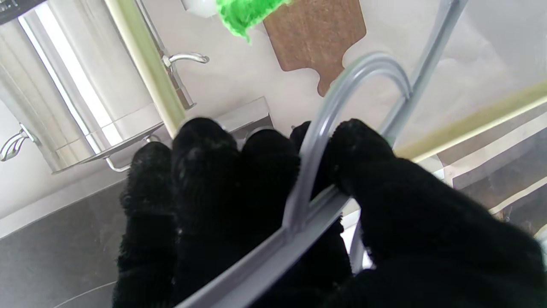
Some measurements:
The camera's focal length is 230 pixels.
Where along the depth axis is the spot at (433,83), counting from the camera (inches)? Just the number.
16.9
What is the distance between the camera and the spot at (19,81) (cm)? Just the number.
36.5
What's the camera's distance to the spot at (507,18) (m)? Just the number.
0.422
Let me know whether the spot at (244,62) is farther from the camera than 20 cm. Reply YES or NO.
YES.
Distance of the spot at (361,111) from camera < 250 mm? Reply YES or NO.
NO.
